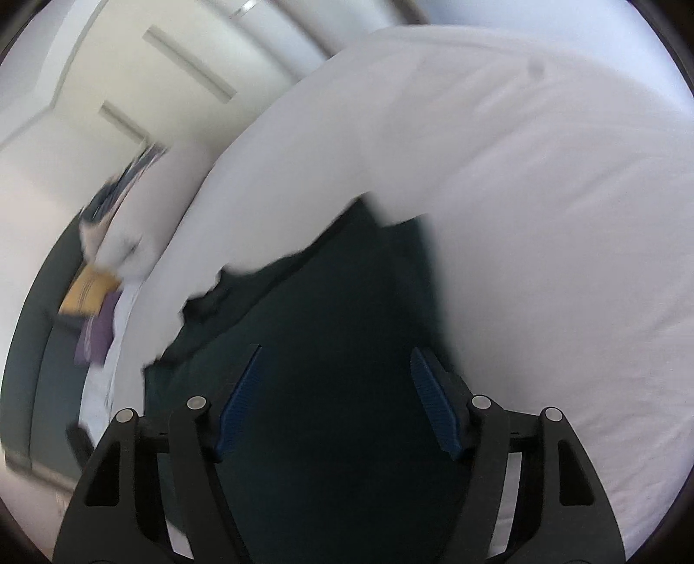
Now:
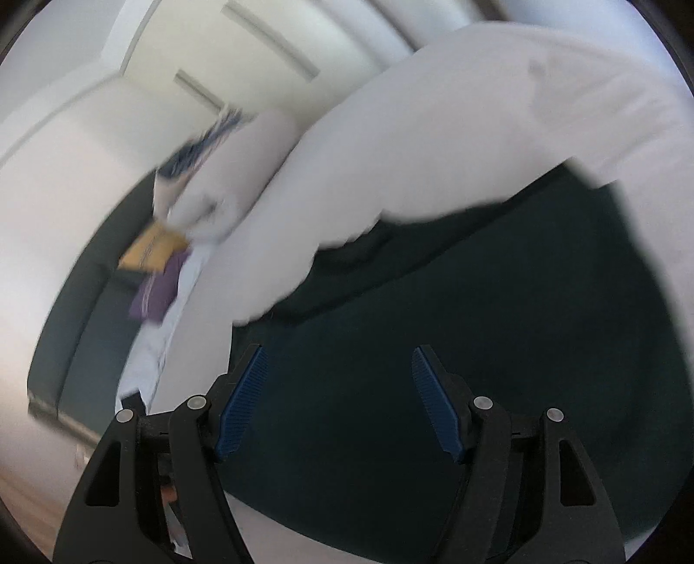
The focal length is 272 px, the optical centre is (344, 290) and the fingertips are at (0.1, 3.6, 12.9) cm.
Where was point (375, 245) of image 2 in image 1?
[222, 295]
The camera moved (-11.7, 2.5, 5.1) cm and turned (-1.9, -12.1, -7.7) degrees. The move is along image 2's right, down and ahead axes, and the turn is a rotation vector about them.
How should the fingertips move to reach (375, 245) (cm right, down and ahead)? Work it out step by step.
Match in image 1: (222, 295)
Lens distortion: too large to triangulate
Depth ≈ 33.1 cm
Right of the camera = (x - centre x) * depth / focal length = (375 - 344) * 33.1 / 272 = 3.8 cm
Down from the camera = (y - centre y) * depth / focal length = (245 - 290) * 33.1 / 272 = -5.5 cm
Offset = (right, down, depth) - fingertips = (3.8, -5.5, 33.1) - (0.1, 3.6, 12.9) = (3.7, -9.1, 20.2) cm
Between the fingers? no
